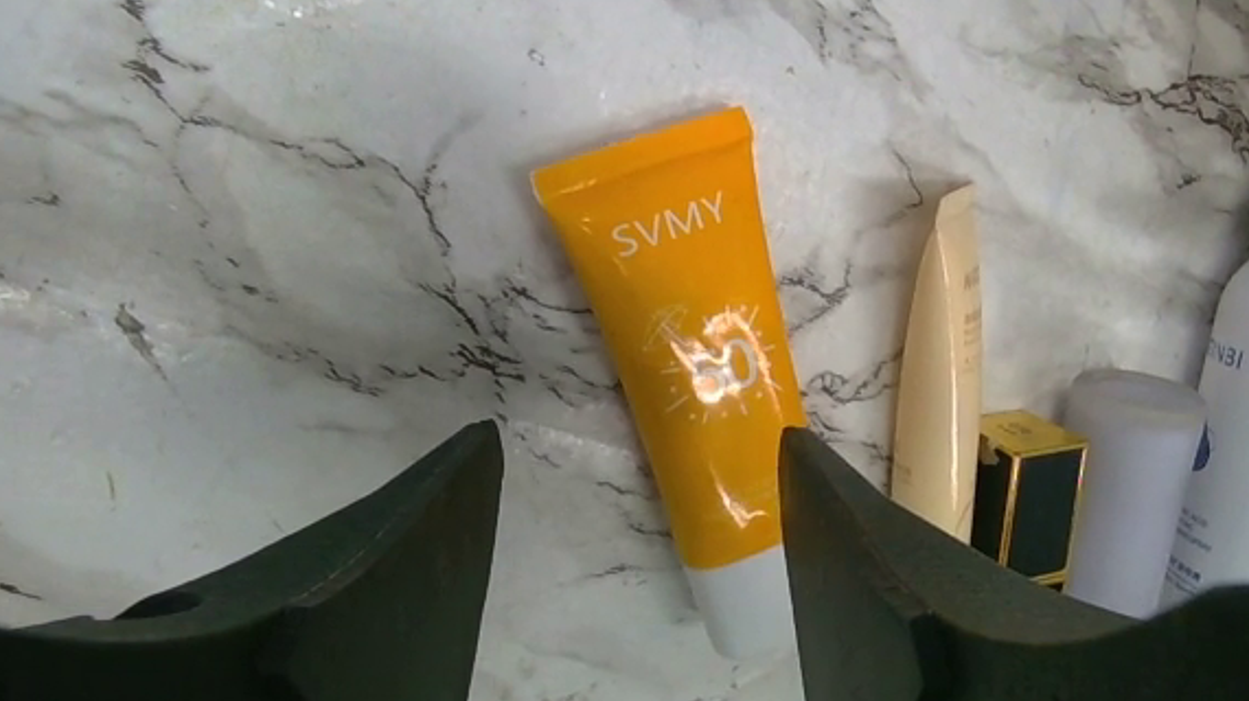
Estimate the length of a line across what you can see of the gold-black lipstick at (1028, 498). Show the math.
Real span ≈ 2.5 cm
Edge pixels: (976, 490), (1074, 505)
Span in pixels = √((1074 - 976)² + (505 - 490)²) = 99 px
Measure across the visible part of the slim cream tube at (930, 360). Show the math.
Real span ≈ 1.8 cm
Edge pixels: (902, 358), (980, 364)
Span in pixels = √((980 - 902)² + (364 - 358)²) = 78 px
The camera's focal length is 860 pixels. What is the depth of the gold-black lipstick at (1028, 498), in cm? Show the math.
Distance from the camera = focal length · real span / span in pixels = 860 · 2.5 / 99 = 21.7 cm
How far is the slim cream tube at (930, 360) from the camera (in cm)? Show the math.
Distance from the camera = focal length · real span / span in pixels = 860 · 1.8 / 78 = 19.8 cm
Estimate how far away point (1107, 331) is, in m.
0.230
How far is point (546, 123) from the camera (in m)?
0.166
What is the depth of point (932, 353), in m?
0.194
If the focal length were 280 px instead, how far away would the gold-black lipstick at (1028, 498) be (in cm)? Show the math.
Distance from the camera = focal length · real span / span in pixels = 280 · 2.5 / 99 = 7.1 cm
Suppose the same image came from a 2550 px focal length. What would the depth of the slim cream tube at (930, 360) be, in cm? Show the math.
Distance from the camera = focal length · real span / span in pixels = 2550 · 1.8 / 78 = 58.8 cm
